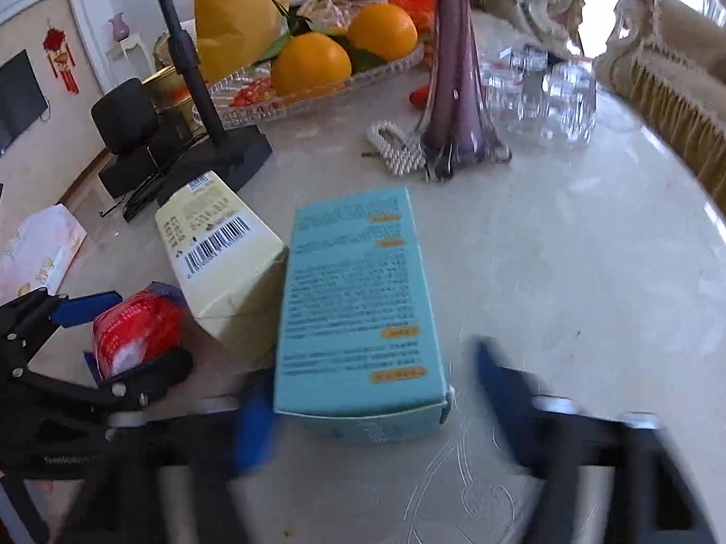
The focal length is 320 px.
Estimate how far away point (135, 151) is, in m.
0.28
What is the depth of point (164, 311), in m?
0.12
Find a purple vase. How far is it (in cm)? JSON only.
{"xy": [459, 72], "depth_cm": 18.9}
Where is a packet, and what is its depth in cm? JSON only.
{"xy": [134, 328], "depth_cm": 10.6}
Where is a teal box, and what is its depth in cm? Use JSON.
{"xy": [354, 302], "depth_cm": 9.8}
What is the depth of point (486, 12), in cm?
84.6
